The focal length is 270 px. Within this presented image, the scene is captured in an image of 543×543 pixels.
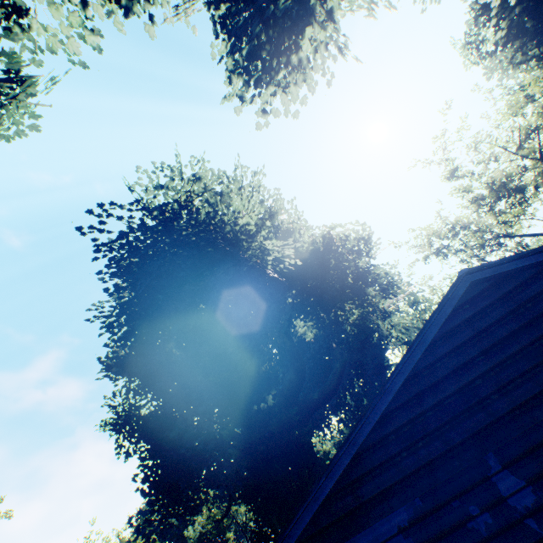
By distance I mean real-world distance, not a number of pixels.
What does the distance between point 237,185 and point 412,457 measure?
1542 centimetres

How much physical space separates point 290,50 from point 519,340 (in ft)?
26.8

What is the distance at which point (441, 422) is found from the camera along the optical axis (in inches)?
177

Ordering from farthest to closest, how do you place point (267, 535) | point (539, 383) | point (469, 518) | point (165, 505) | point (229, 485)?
point (165, 505) > point (229, 485) > point (267, 535) > point (539, 383) > point (469, 518)

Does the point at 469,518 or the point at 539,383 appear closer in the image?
the point at 469,518

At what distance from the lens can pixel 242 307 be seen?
59.7 feet

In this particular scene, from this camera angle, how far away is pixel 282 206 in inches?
655

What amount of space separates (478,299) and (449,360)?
1.34 metres

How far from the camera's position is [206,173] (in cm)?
1841

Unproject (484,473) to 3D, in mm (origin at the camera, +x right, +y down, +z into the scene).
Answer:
(3128, 2954, 3980)

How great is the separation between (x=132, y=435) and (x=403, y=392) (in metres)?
25.9

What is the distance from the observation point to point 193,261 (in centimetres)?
1577

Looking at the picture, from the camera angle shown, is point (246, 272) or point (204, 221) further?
point (246, 272)

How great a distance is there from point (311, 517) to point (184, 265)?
9.09 m

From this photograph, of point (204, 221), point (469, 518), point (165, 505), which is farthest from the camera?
point (165, 505)

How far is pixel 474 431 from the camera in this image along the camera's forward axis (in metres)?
4.25

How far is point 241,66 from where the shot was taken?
8.53 m

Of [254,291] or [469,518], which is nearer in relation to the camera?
[469,518]

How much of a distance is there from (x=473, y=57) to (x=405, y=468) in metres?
43.0

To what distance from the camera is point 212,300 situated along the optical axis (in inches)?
582

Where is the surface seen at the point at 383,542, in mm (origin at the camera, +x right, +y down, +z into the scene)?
(1681, 4052, 4059)

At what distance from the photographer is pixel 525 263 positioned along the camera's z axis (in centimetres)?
468

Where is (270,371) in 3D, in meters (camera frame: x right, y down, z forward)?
(-0.09, 7.14, 19.45)
